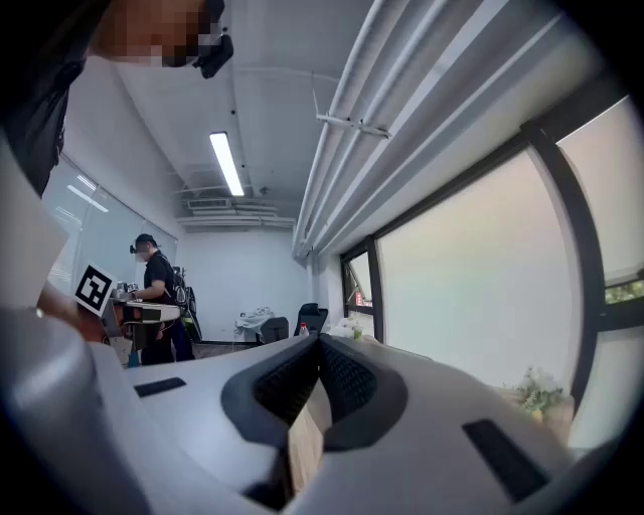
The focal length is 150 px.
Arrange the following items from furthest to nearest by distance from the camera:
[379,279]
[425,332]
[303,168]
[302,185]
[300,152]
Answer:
1. [302,185]
2. [303,168]
3. [300,152]
4. [379,279]
5. [425,332]

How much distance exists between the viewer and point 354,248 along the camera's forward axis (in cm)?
209.6

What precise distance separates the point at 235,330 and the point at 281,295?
1134 mm

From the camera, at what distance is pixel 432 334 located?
0.935 metres

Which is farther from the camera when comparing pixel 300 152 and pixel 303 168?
pixel 303 168

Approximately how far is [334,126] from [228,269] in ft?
10.522

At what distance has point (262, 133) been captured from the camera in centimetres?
160.9

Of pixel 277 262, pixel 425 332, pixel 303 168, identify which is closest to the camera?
pixel 425 332

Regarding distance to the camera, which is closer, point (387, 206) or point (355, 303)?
point (387, 206)

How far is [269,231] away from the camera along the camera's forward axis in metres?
3.325

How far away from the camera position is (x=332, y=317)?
231.9 centimetres

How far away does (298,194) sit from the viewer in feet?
9.743

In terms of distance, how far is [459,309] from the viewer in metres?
0.755

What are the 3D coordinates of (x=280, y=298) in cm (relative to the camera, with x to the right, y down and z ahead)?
(-85.4, 81.9, 308.1)

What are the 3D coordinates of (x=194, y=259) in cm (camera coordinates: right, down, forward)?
(-279.2, -0.5, 280.8)

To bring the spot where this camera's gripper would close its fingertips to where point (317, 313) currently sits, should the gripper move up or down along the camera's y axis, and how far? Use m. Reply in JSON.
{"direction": "down", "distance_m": 0.672}

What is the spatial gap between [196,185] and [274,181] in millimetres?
1564

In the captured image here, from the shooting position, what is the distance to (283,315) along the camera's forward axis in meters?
3.013

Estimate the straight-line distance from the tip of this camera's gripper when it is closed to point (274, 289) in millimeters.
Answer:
3199

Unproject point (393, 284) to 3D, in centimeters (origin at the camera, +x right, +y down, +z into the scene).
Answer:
(71.9, 24.7, 140.9)

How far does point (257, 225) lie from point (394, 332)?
129.43 inches

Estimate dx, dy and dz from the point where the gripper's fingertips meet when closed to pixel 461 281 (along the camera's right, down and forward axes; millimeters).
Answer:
(895, 86, 653)

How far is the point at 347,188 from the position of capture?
3.808 feet

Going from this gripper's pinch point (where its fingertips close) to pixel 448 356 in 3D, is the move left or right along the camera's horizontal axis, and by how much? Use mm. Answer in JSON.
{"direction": "right", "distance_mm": 893}

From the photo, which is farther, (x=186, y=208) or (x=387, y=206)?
(x=186, y=208)

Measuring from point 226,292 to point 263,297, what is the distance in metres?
0.781

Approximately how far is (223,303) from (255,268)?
994mm
